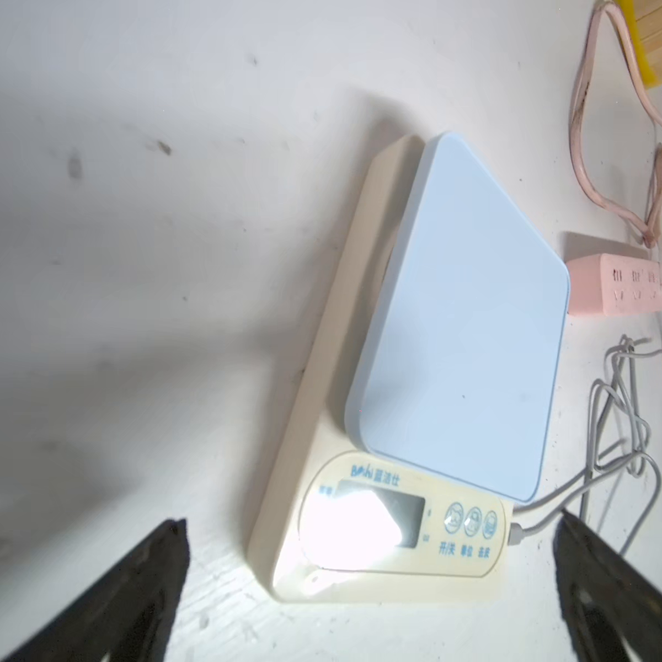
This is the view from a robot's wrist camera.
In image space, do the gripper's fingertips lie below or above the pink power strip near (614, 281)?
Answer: In the image, the gripper's fingertips are below the pink power strip near (614, 281).
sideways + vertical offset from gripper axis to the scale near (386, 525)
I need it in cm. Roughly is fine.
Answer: It's 1 cm to the right and 4 cm down.
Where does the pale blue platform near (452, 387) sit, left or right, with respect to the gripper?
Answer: Right, judging by the image.
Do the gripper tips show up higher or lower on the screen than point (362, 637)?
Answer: In the photo, the gripper tips appear higher than point (362, 637).
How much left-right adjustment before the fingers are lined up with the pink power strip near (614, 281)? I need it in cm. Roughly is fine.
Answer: Looks like 19 cm to the right.
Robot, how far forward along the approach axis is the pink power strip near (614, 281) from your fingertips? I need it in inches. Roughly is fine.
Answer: That'd be 8 in.
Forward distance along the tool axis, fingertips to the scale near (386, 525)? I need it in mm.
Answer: 31 mm.
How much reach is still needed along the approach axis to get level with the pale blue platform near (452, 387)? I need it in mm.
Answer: Looks like 57 mm.
